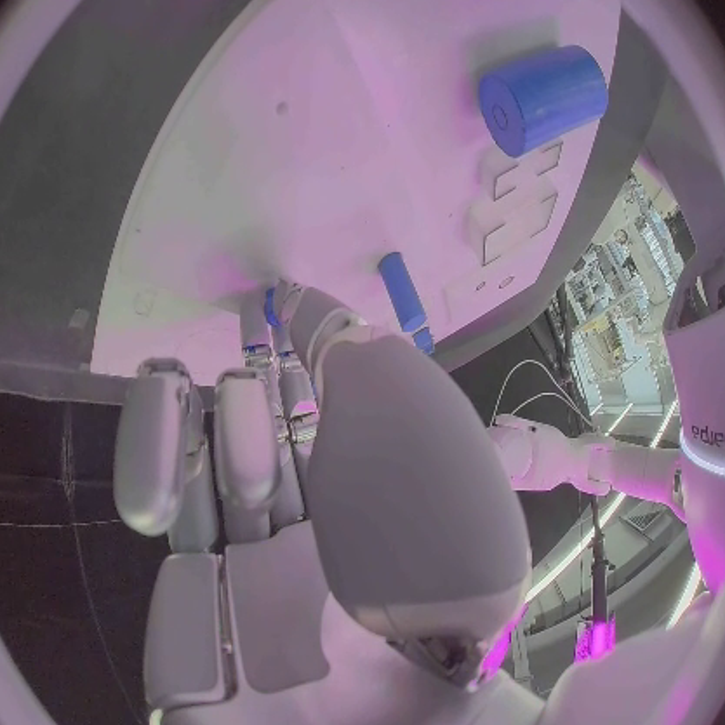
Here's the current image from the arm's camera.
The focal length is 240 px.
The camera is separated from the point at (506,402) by 673 millimetres.
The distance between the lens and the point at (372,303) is 202 millimetres.
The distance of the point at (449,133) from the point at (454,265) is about 112 millimetres.
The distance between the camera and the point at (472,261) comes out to 199 millimetres.
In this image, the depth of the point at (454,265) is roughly 195 millimetres.
